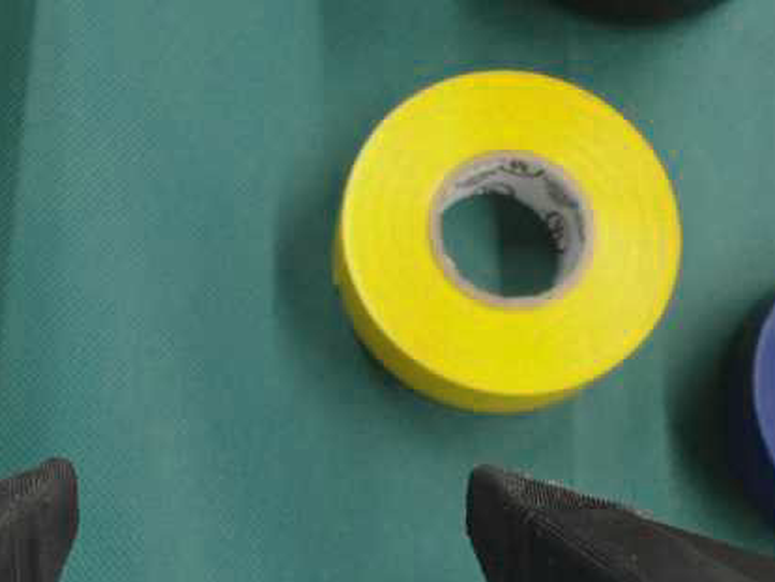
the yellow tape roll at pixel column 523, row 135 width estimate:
7.7cm
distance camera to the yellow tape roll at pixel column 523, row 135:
26.3cm
